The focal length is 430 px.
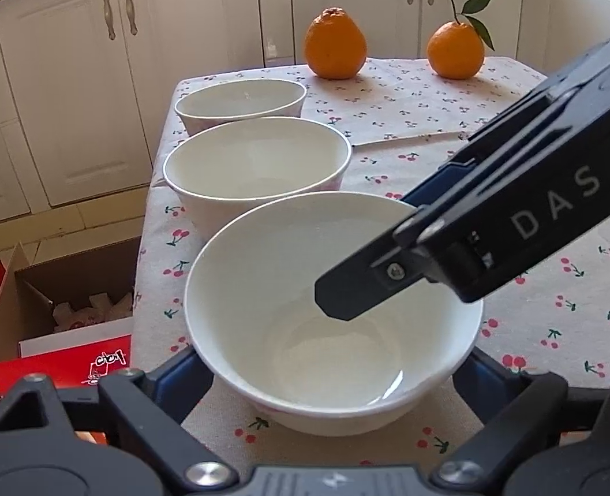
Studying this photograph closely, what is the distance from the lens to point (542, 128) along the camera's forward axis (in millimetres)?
96

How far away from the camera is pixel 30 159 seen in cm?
111.2

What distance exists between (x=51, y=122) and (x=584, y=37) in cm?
153.9

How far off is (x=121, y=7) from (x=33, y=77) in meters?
0.323

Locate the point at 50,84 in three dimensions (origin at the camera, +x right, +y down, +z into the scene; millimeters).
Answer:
(-727, -455, 999)

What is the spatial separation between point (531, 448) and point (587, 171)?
2.16 inches

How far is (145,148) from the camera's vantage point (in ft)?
3.923

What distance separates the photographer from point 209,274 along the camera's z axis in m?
0.165

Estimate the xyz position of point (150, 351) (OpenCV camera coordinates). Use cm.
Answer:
(-7.9, 5.3, 20.6)

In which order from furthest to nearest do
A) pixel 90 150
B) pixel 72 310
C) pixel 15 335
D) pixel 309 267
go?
pixel 90 150
pixel 72 310
pixel 15 335
pixel 309 267

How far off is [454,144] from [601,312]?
217 millimetres

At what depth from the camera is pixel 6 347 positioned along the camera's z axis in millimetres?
516

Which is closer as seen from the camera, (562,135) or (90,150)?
(562,135)

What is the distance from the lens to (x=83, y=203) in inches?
49.03

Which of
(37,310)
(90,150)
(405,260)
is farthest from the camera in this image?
(90,150)

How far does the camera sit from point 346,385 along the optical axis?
16.5 centimetres

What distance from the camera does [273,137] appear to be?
292 millimetres

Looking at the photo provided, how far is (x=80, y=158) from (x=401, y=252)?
1.289 metres

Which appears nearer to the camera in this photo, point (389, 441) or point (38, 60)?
point (389, 441)

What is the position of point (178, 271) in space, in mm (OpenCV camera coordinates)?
(-77, 14, 253)

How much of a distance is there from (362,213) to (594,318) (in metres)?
0.144

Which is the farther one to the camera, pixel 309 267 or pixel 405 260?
pixel 309 267

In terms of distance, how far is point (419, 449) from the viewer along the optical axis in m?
0.154
